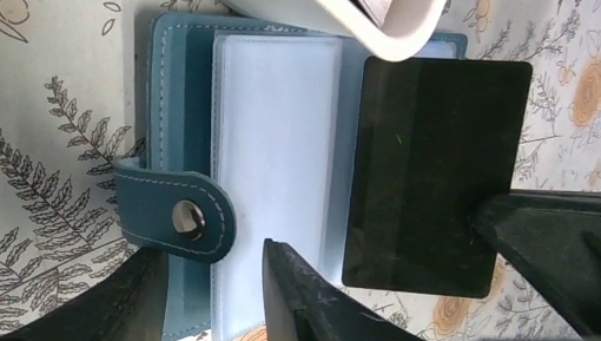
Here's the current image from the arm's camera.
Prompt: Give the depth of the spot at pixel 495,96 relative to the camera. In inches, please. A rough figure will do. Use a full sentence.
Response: In this image, the depth of the spot at pixel 495,96 is roughly 7 inches.

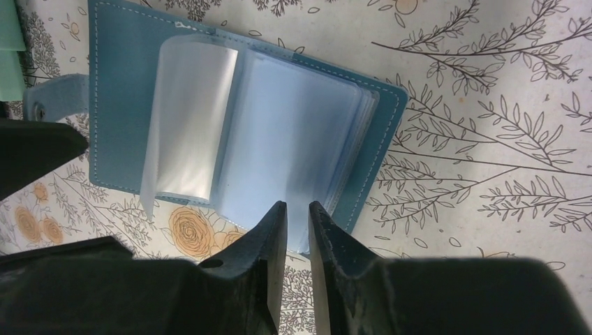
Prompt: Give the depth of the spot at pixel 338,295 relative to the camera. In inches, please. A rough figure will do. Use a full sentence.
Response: In this image, the depth of the spot at pixel 338,295 is roughly 2 inches.

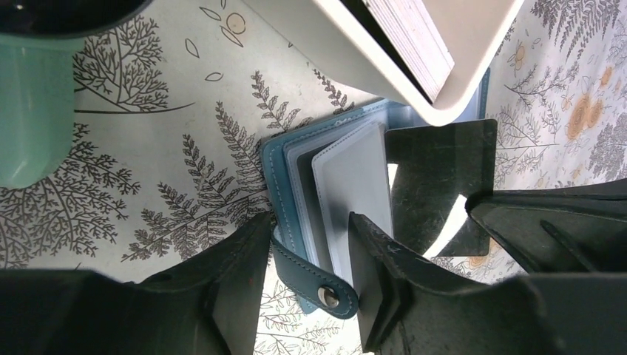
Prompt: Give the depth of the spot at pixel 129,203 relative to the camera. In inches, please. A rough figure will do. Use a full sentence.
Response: In this image, the depth of the spot at pixel 129,203 is roughly 5 inches.

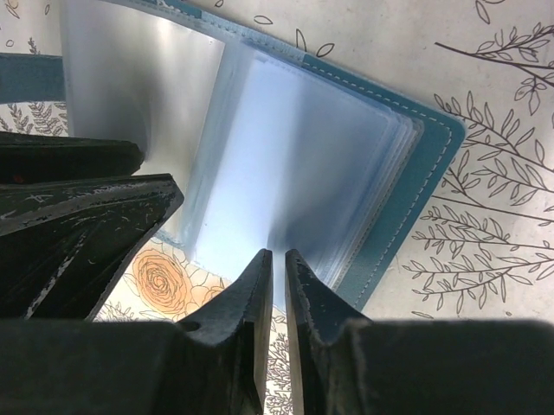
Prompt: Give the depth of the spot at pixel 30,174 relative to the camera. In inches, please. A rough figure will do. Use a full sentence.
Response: In this image, the depth of the spot at pixel 30,174 is roughly 5 inches.

